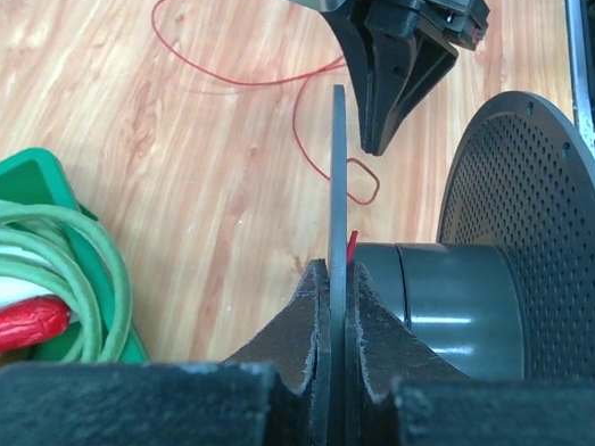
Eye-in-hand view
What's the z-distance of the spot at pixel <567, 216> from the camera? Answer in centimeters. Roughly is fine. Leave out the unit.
13
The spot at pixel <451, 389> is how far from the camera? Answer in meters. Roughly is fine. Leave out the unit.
0.03
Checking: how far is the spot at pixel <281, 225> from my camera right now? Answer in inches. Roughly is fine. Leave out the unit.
15
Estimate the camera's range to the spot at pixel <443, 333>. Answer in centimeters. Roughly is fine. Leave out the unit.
16
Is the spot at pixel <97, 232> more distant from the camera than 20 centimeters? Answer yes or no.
yes
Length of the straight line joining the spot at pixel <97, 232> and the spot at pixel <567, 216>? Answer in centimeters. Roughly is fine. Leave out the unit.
27
